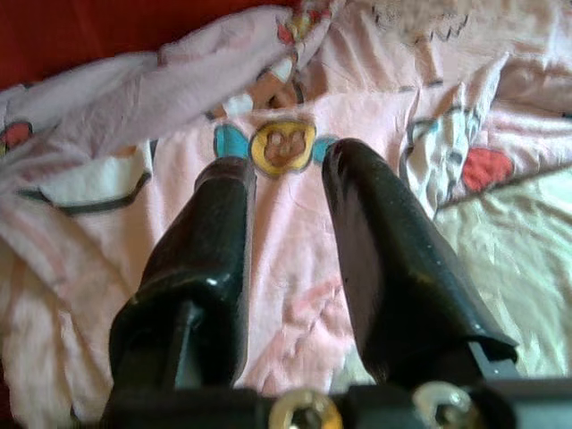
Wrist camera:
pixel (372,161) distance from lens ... 0.09 m
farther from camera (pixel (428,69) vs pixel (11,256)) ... pixel (428,69)
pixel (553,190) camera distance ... 0.44 m
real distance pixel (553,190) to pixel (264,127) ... 0.38 m
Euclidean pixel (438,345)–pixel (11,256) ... 0.37 m
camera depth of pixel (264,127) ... 0.38 m
